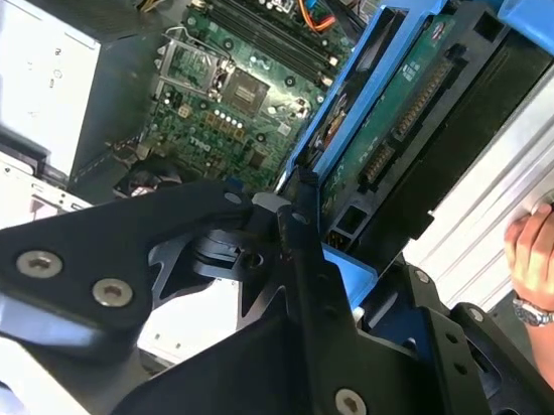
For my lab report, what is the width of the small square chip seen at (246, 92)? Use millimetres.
42 mm.

